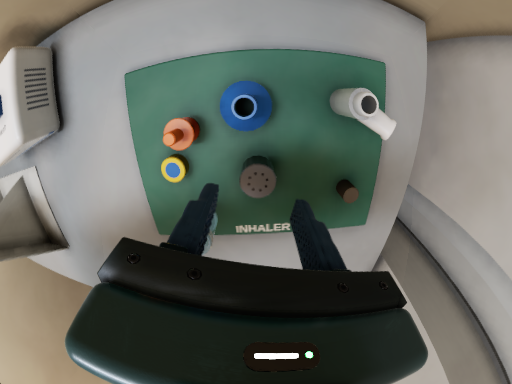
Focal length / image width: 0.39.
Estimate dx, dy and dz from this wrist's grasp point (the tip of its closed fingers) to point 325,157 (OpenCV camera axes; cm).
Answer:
(7.8, -4.7, 6.0)

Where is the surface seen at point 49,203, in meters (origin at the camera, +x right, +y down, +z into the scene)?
(-0.414, 0.023, 0.246)

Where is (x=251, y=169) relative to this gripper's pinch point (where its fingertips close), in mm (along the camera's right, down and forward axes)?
(-4, -29, 33)

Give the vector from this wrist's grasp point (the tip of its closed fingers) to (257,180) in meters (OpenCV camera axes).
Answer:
(0.002, -0.019, 0.038)

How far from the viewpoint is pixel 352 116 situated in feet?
0.504

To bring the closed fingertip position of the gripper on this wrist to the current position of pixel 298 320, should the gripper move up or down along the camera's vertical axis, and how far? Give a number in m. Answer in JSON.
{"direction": "down", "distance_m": 0.028}

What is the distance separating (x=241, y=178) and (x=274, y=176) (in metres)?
0.032

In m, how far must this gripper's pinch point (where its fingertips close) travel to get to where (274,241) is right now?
0.139

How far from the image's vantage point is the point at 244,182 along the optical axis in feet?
0.629

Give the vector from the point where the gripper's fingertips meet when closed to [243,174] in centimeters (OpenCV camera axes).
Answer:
(-1.2, -2.5, 3.6)

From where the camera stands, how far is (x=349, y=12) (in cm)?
14.2

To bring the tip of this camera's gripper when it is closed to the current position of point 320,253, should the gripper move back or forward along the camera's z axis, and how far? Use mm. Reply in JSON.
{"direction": "back", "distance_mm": 56}

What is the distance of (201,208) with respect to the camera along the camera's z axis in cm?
11.0

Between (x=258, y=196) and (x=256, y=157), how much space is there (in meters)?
0.041

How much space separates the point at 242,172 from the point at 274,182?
0.106 feet

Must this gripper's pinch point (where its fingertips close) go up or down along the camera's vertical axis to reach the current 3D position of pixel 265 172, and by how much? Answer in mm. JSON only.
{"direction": "up", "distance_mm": 27}

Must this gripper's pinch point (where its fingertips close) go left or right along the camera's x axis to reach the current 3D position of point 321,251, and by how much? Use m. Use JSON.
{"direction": "right", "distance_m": 0.035}

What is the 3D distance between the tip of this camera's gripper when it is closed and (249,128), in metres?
0.076

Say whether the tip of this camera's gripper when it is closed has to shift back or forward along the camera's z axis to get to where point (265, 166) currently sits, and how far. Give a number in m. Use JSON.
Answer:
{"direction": "forward", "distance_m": 0.032}

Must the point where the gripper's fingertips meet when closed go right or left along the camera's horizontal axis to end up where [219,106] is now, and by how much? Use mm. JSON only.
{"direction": "left", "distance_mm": 37}
